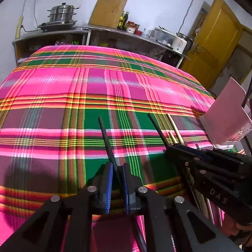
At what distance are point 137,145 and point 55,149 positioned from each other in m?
0.101

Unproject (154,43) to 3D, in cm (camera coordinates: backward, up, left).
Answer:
(-93.0, 80.9, -28.5)

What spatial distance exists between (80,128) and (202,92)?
49.9cm

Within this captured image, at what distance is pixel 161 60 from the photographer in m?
1.422

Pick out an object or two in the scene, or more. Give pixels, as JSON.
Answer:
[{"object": "pink holder", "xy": [226, 114]}]

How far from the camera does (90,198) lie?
67 millimetres

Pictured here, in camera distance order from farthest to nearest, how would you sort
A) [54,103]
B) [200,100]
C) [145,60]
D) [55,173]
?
[145,60]
[200,100]
[54,103]
[55,173]

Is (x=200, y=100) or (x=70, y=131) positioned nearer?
(x=70, y=131)

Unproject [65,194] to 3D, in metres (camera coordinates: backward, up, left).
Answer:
(-0.090, -0.066, 0.058)

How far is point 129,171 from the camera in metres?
0.103

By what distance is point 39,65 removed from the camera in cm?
20.7

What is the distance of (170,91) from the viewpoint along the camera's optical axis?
280 millimetres

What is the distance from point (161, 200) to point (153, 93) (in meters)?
0.219

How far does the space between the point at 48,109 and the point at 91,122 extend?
0.218ft

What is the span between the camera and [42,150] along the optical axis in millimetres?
106

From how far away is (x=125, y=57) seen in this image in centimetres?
36.4

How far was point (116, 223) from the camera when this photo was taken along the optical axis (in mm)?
87

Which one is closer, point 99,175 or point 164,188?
point 99,175
